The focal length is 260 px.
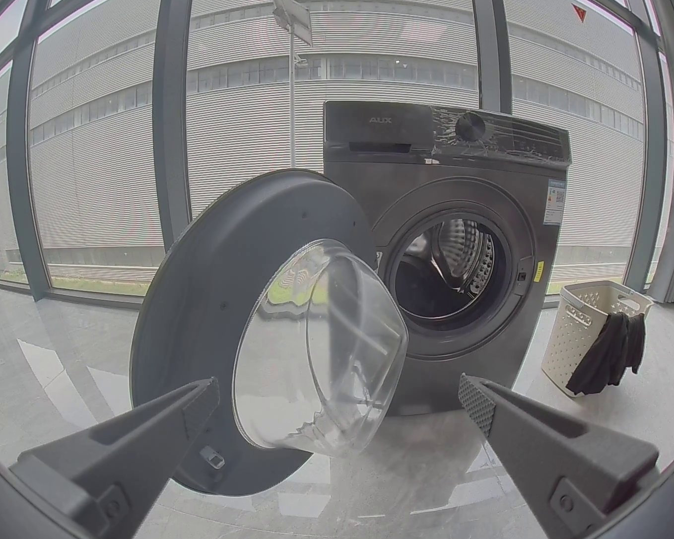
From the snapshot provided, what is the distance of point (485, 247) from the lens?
60.1 cm

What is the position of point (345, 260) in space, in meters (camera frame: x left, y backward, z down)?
(-0.011, -0.327, -0.011)

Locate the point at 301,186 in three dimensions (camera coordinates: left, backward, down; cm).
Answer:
(3.8, -26.2, -8.7)

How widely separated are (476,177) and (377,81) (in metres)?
0.807

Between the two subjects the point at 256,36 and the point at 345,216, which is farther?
the point at 256,36

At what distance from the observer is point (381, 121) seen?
1.433 feet

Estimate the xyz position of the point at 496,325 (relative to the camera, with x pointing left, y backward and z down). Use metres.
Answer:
(-0.420, -0.613, 0.152)

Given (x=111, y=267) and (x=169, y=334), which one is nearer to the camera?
(x=169, y=334)

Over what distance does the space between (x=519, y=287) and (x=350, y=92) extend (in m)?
0.998

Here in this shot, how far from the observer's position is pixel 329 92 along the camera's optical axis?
978 mm

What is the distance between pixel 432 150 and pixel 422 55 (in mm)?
883

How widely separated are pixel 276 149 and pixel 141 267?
100.7 cm

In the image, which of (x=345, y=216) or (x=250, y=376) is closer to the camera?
(x=250, y=376)

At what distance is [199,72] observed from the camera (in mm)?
917

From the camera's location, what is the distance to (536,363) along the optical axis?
2.899 feet

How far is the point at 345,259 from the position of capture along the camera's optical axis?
0.327 metres

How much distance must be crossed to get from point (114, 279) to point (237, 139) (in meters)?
1.152

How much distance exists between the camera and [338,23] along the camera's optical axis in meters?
0.851

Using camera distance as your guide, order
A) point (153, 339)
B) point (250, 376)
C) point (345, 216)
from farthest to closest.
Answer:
point (345, 216), point (250, 376), point (153, 339)

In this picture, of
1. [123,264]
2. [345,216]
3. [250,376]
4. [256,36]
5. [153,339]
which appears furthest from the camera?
[123,264]

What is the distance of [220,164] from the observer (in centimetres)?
108.1

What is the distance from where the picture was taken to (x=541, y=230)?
1.691 feet

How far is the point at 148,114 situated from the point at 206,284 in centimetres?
129.2
